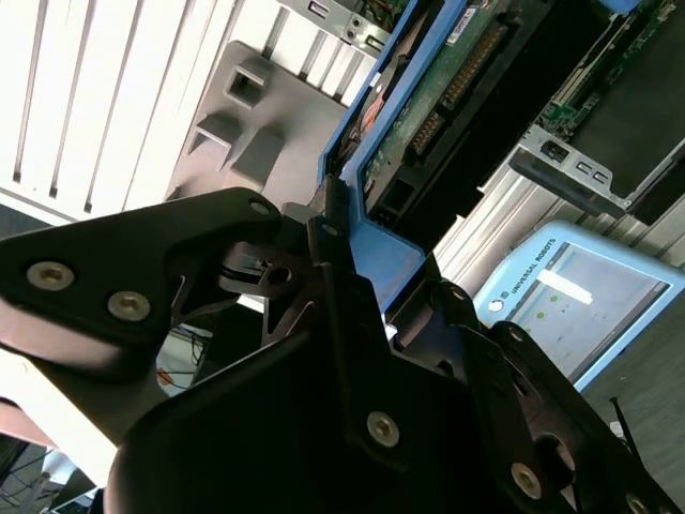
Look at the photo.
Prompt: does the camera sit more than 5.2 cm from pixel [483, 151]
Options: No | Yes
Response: Yes

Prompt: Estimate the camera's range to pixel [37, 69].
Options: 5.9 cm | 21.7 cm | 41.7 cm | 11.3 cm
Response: 41.7 cm

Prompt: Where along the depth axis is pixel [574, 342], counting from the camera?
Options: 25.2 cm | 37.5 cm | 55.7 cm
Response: 55.7 cm

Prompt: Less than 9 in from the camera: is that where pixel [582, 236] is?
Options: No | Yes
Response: No

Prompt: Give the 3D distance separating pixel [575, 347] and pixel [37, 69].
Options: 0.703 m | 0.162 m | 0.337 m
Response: 0.703 m

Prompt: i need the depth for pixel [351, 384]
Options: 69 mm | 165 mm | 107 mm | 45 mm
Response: 69 mm

